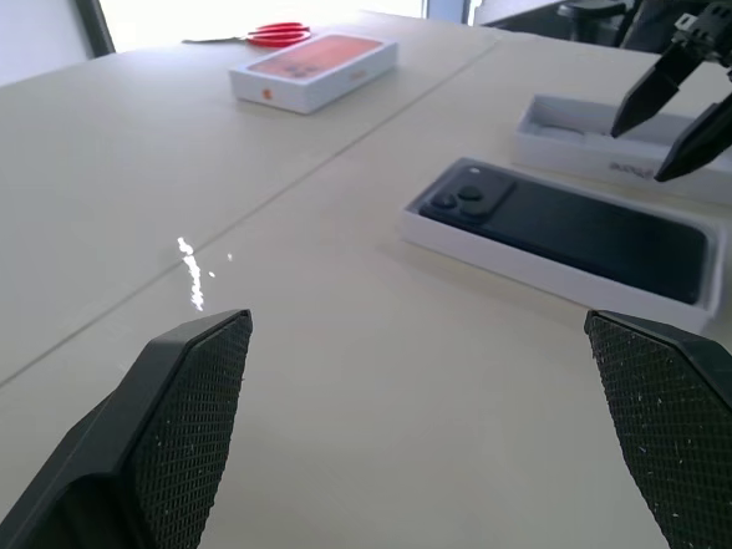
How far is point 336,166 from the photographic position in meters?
0.383

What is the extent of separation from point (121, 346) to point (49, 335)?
0.041 m

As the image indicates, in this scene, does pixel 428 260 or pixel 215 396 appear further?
pixel 428 260

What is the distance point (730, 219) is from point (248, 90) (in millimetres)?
415

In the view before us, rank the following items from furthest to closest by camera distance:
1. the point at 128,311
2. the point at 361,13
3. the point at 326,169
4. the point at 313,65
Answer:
the point at 361,13 > the point at 313,65 > the point at 326,169 > the point at 128,311

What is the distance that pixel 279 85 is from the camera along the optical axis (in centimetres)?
45.2

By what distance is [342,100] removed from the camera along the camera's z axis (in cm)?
48.8

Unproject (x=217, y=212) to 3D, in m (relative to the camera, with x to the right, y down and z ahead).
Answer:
(-0.101, -0.042, 0.336)

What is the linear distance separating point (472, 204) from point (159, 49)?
1.861 feet

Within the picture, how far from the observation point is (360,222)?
32.3cm

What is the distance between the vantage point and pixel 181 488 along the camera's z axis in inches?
2.68

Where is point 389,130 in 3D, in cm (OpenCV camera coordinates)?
(2.1, -12.8, 43.6)

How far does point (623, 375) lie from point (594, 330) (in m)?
0.015

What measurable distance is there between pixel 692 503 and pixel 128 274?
11.39 inches

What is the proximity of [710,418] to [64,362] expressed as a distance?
26.1 cm

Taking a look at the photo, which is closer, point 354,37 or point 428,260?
point 428,260

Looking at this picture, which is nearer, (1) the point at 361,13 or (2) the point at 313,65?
(2) the point at 313,65

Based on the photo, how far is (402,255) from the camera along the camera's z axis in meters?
0.297

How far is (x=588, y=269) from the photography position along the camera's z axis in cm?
25.8

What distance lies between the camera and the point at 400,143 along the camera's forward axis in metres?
0.414

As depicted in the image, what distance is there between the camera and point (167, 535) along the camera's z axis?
0.064 m

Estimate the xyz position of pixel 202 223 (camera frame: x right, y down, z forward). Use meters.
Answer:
(-0.108, -0.034, 0.326)

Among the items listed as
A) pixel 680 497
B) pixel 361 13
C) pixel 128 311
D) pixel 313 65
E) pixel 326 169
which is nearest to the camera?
pixel 680 497
